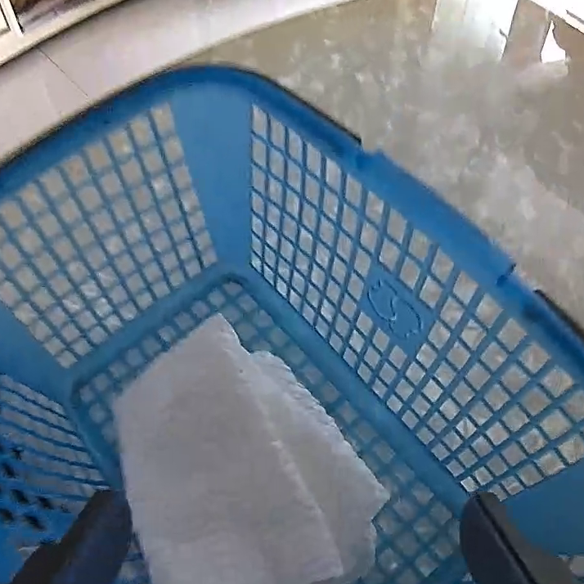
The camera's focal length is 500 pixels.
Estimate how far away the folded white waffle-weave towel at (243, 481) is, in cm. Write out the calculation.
True size ≈ 9.3 cm
Edges: (143, 558), (330, 416)
Size in pixels = √((330 - 143)² + (558 - 416)²) = 235 px
Distance = focal length × true size / size in pixels = 500 × 9.3 / 235 = 19.8 cm
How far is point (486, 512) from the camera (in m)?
0.097
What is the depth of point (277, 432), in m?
0.186
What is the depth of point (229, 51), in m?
0.399
